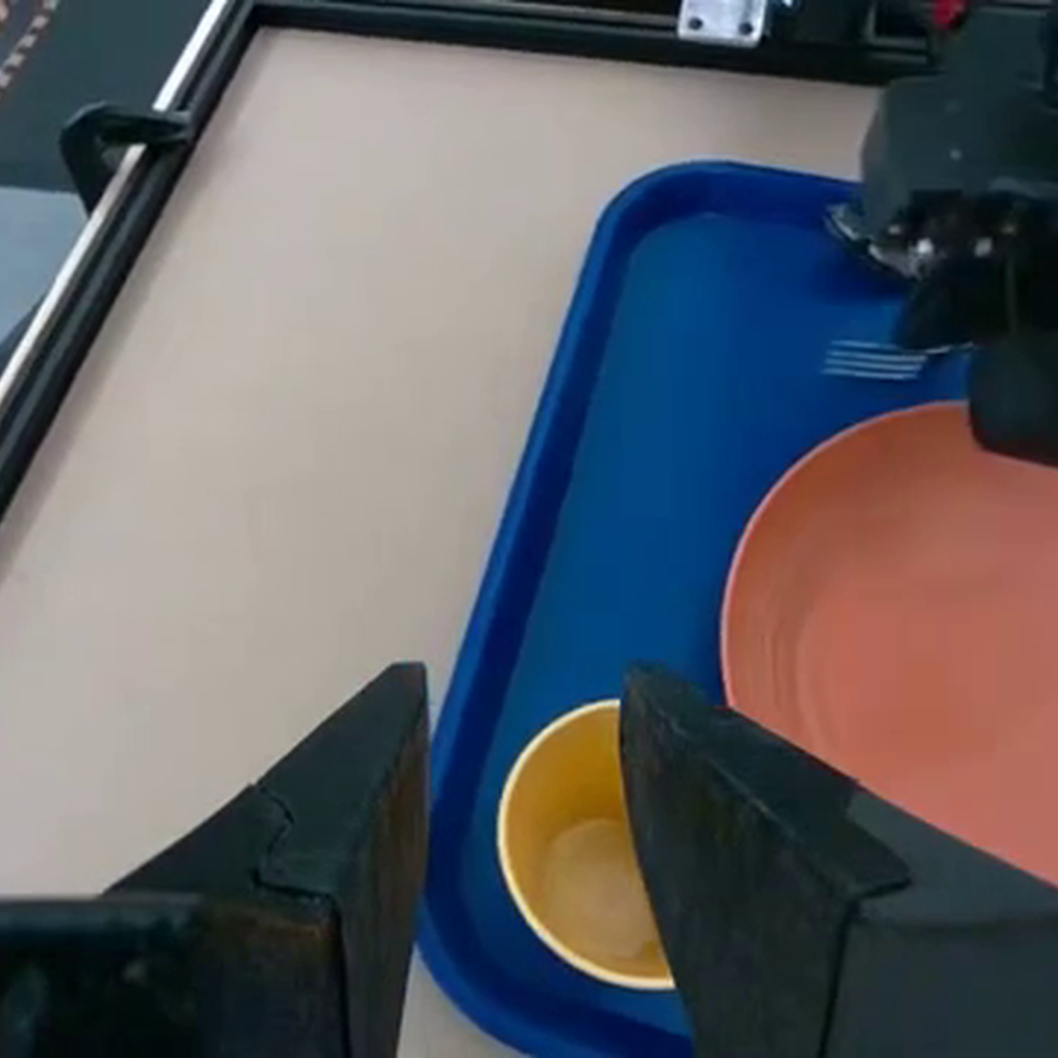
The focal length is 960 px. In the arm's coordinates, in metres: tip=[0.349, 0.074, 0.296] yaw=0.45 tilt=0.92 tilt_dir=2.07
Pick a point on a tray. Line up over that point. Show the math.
Tray: at (689, 395)
Going straight down, the gripper lands at: (523, 1007)
Error right in the picture ≈ 0.097 m
Error up in the picture ≈ 0.280 m
Picture right, in the arm's axes = (cos(yaw), sin(yaw)) = (cos(0.45), sin(0.45)) = (0.900, 0.435)
Picture up, in the arm's axes = (-sin(yaw), cos(yaw)) = (-0.435, 0.900)
Move = error right × picture right + error up × picture up = 0.097 × (0.900, 0.435) + 0.280 × (-0.435, 0.900) = (-0.035, 0.294) m
Target = tip + move = (0.349, 0.074) + (-0.035, 0.294) = (0.314, 0.368) m
Length of the move = √((-0.035)² + 0.294²) = 0.296 m
Already lined up (within 0.02 m)? 0.296 ≥ 0.02, so no
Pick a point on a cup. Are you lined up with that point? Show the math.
Cup: at (565, 847)
Going straight down, the gripper lands at: (523, 1007)
Error right in the picture ≈ 0.019 m
Error up in the picture ≈ 0.056 m
Picture right, in the arm's axes = (cos(yaw), sin(yaw)) = (cos(0.45), sin(0.45)) = (0.900, 0.435)
Picture up, in the arm's axes = (-sin(yaw), cos(yaw)) = (-0.435, 0.900)
Move = error right × picture right + error up × picture up = 0.019 × (0.900, 0.435) + 0.056 × (-0.435, 0.900) = (-0.007, 0.059) m
Target = tip + move = (0.349, 0.074) + (-0.007, 0.059) = (0.342, 0.133) m
Length of the move = √((-0.007)² + 0.059²) = 0.059 m
Lined up (within 0.02 m)? 0.059 ≥ 0.02, so no
